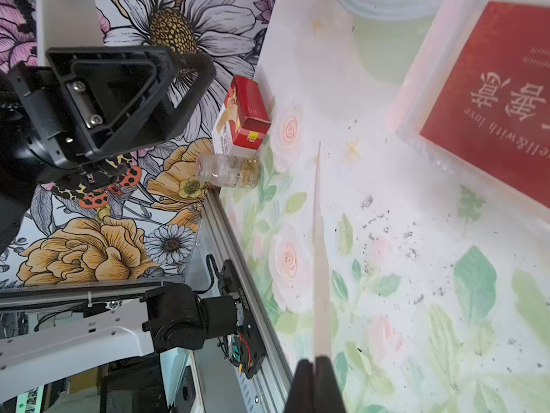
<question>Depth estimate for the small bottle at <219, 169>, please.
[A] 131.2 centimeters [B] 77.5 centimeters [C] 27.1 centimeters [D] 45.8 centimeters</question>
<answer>D</answer>
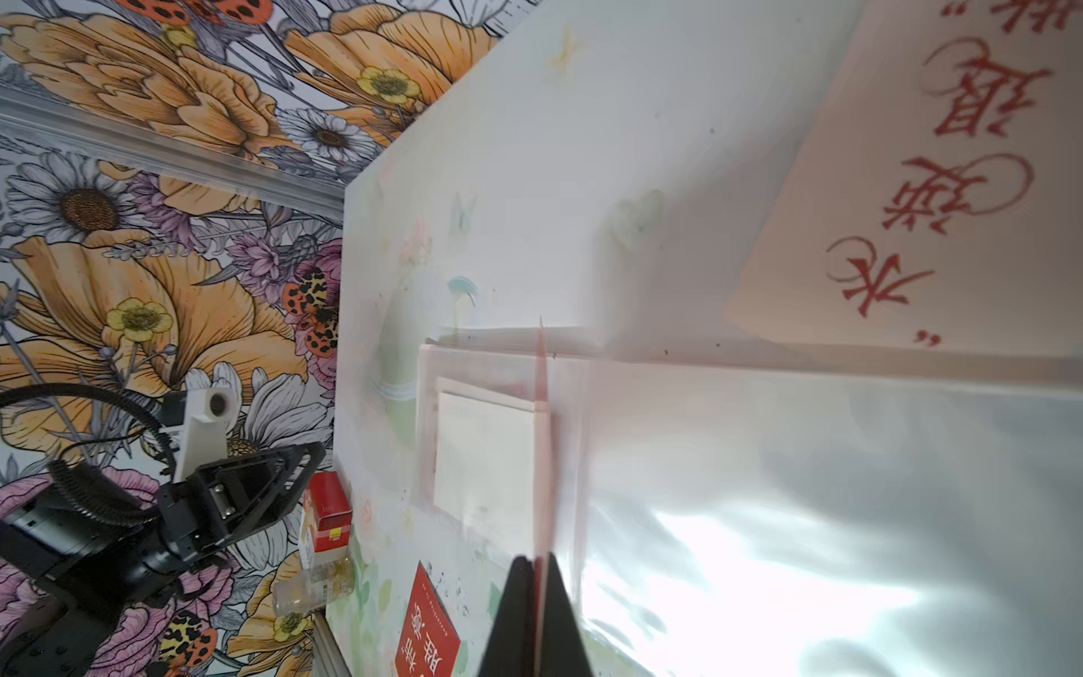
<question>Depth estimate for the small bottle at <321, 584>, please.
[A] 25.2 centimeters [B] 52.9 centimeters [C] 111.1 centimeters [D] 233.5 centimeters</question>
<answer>B</answer>
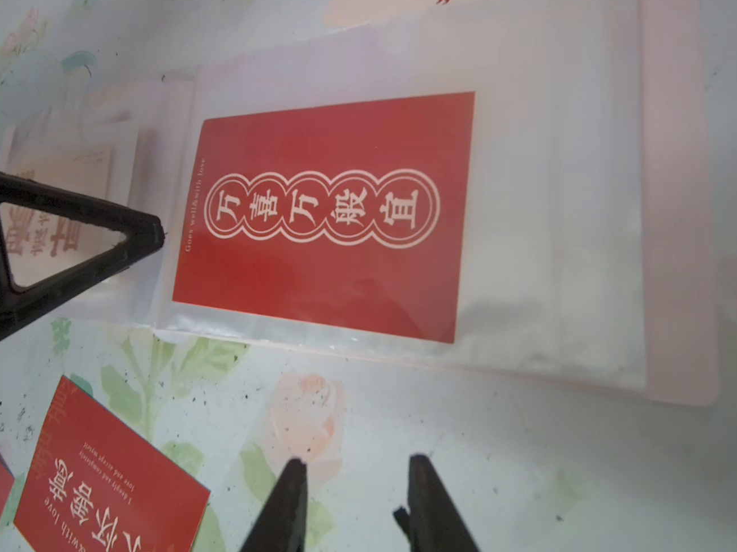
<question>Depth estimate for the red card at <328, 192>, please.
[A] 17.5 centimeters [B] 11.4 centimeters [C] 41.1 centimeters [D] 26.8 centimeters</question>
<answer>A</answer>
